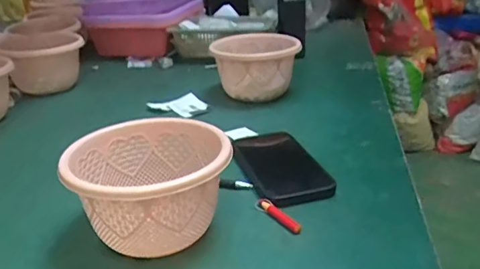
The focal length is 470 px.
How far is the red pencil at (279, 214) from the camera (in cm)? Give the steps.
Opposite edges: (258, 200), (300, 232)
Actual size across the line of sight ≈ 5.3 cm
Size in the image = √((300 − 258)² + (232 − 200)²) = 53 px
Depth = focal length × actual size / size in the image = 470 × 5.3 / 53 = 47.0 cm
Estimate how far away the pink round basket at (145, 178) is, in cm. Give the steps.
Opposite edges: (58, 160), (231, 160)
Actual size across the line of sight ≈ 16.1 cm
Size in the image = 231 − 58 = 173 px
Depth = focal length × actual size / size in the image = 470 × 16.1 / 173 = 43.7 cm
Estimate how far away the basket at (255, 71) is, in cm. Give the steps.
Opposite edges: (209, 47), (302, 47)
Actual size across the line of sight ≈ 16.0 cm
Size in the image = 302 − 209 = 93 px
Depth = focal length × actual size / size in the image = 470 × 16.0 / 93 = 80.9 cm
